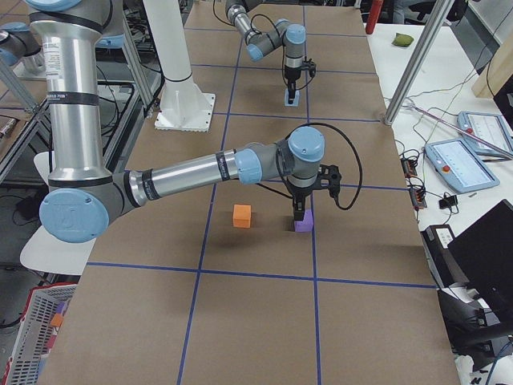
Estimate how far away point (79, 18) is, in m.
0.522
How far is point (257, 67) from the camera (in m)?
1.701
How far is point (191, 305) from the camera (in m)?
0.956
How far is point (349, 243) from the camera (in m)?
1.080
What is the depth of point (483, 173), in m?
1.365
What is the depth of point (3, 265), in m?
1.771
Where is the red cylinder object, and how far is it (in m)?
(375, 11), 1.993 m
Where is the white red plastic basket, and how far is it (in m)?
(46, 307), 1.662 m
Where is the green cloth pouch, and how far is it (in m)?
(401, 39), 2.018 m
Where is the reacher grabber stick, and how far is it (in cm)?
(409, 103), 168.0 cm
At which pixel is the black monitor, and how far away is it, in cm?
(483, 252), 86.9 cm
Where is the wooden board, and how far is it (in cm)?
(497, 72), 159.7 cm
